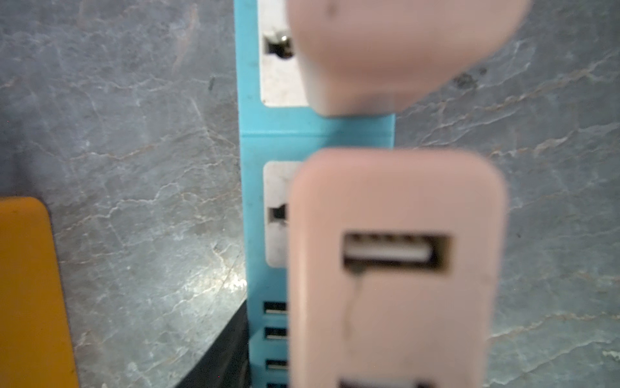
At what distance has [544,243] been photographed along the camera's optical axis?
9.7 centimetres

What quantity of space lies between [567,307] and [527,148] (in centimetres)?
7.3

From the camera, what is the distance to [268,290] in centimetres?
7.2

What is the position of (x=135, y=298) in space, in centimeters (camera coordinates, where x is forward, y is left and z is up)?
(11.9, 9.7, -5.7)

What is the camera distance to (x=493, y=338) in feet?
0.345

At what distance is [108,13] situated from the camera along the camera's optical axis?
0.327ft

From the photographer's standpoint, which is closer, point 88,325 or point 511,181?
point 511,181

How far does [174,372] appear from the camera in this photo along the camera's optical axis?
0.404 ft

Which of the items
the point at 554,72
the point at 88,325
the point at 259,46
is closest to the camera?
the point at 259,46

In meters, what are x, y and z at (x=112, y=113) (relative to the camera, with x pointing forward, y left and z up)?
(0.106, 0.098, 0.034)

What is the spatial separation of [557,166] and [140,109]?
189 mm

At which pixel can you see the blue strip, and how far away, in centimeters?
(254, 141), 6.7 centimeters

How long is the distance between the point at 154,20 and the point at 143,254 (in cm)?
10.6

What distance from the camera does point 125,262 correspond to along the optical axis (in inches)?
4.57

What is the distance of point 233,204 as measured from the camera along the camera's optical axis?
10.6cm

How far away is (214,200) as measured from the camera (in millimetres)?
107

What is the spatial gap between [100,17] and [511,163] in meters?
0.194

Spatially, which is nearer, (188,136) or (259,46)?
(259,46)
